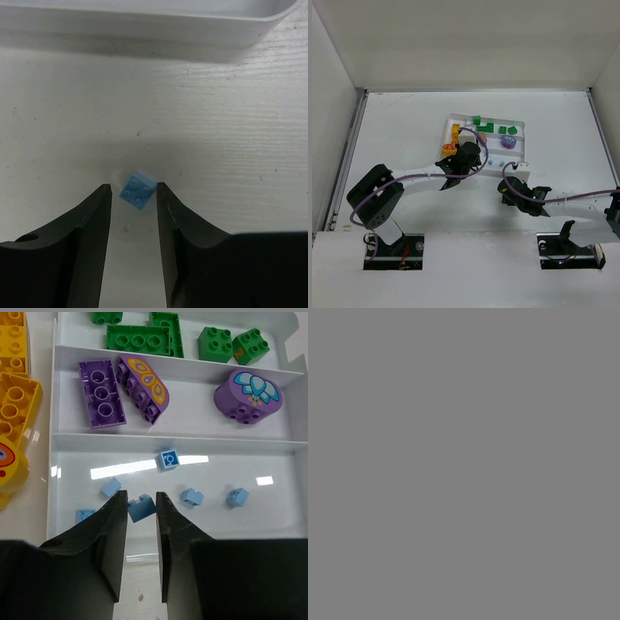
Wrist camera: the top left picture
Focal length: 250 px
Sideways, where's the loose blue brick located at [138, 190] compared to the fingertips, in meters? Right 0.003 metres
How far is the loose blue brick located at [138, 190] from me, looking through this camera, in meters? Around 0.147 metres
